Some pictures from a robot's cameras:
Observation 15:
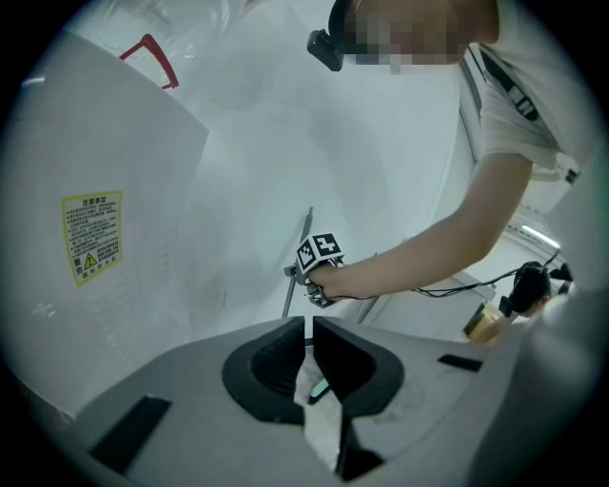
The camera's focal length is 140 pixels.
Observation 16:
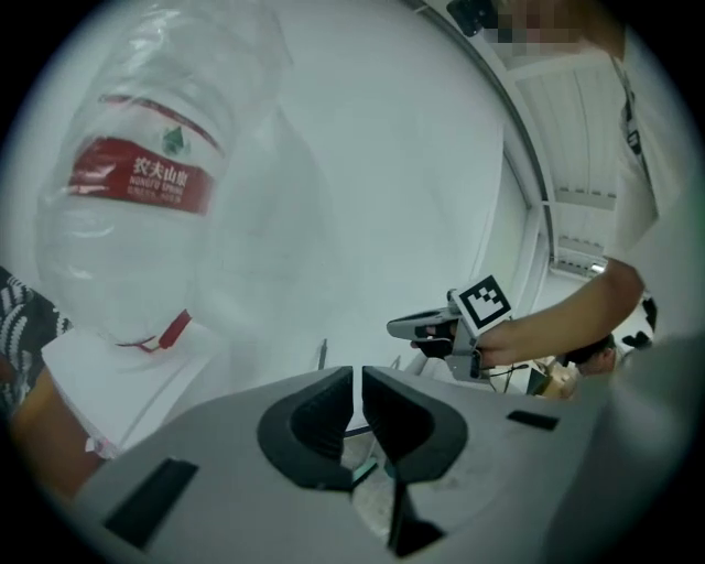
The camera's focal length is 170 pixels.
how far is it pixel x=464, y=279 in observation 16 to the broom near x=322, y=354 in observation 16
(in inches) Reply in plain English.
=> The segment joining pixel x=464, y=279 in observation 16 and the broom near x=322, y=354 in observation 16 has a length of 32.9 in.
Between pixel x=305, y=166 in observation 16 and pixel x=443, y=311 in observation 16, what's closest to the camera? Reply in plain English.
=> Between pixel x=305, y=166 in observation 16 and pixel x=443, y=311 in observation 16, the one more in the foreground is pixel x=443, y=311 in observation 16.
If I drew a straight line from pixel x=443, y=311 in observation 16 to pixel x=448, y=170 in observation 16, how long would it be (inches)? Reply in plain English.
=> The 3D distance between pixel x=443, y=311 in observation 16 and pixel x=448, y=170 in observation 16 comes to 27.2 in.
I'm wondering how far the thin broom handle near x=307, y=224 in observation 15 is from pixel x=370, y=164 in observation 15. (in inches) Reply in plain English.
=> distance from pixel x=370, y=164 in observation 15 to the thin broom handle near x=307, y=224 in observation 15 is roughly 11.9 in
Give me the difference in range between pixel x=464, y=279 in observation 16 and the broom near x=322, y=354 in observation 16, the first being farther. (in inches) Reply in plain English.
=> Relative to the broom near x=322, y=354 in observation 16, pixel x=464, y=279 in observation 16 is further back by 10.1 in.
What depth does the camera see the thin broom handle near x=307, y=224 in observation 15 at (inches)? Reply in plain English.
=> The z-distance from the camera to the thin broom handle near x=307, y=224 in observation 15 is 17.6 in.
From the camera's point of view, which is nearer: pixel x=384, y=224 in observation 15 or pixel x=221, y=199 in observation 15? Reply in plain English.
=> Between pixel x=384, y=224 in observation 15 and pixel x=221, y=199 in observation 15, the one that comes first in depth is pixel x=221, y=199 in observation 15.
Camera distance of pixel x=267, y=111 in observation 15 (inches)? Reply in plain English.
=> Looking through the camera, pixel x=267, y=111 in observation 15 is about 11.0 in away.
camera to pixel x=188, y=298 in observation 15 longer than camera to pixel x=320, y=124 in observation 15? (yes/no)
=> yes
